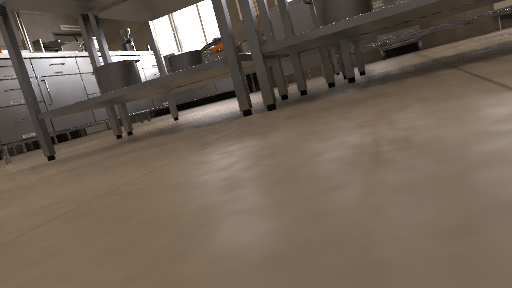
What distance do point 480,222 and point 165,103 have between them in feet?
16.29

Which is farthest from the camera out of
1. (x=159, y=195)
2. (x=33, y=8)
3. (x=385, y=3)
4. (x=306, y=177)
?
(x=385, y=3)

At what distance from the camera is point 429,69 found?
1395 millimetres

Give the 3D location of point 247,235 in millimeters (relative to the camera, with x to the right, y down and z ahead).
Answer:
(-6, 66, 269)

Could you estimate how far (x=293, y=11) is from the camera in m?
3.85

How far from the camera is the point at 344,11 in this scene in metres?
1.36

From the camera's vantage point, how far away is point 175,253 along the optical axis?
270mm

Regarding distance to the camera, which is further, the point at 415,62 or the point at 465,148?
the point at 415,62

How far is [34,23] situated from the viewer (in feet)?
22.31

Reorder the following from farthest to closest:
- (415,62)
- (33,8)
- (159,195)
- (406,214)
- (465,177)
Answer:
1. (415,62)
2. (33,8)
3. (159,195)
4. (465,177)
5. (406,214)

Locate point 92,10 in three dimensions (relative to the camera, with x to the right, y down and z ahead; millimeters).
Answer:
(-971, -793, 2199)

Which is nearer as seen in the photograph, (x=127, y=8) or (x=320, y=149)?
(x=320, y=149)

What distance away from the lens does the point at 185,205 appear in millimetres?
392

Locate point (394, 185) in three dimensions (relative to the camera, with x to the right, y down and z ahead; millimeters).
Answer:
(109, 33, 292)

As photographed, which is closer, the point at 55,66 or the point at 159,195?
the point at 159,195

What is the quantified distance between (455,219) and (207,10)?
10835 millimetres

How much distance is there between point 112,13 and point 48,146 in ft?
3.25

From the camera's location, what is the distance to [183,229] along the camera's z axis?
0.32 metres

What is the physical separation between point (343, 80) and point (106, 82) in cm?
138.9

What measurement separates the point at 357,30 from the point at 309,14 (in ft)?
8.38

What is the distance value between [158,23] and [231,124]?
34.969 feet

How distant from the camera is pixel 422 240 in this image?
20.0 cm

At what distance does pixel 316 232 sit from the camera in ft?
0.80
